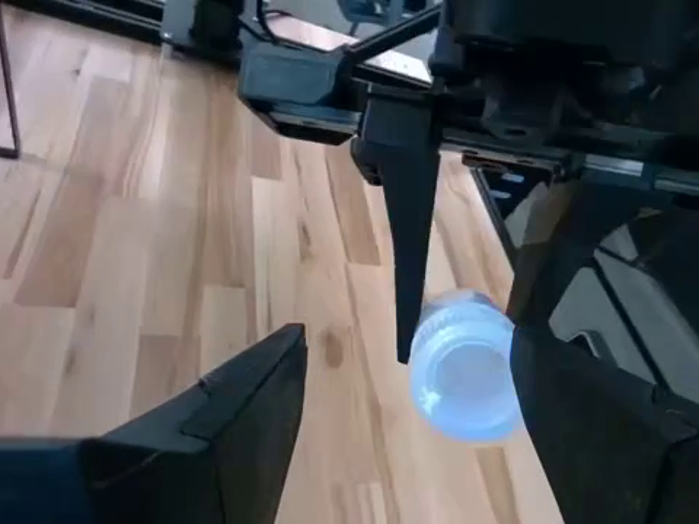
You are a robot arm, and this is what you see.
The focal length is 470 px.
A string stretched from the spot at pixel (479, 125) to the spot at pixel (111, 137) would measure 41.1 centimetres.
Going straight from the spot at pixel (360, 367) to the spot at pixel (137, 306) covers 18.6 centimetres.
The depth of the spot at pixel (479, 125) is 17.4 centimetres.
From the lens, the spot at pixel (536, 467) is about 41.3 centimetres away.
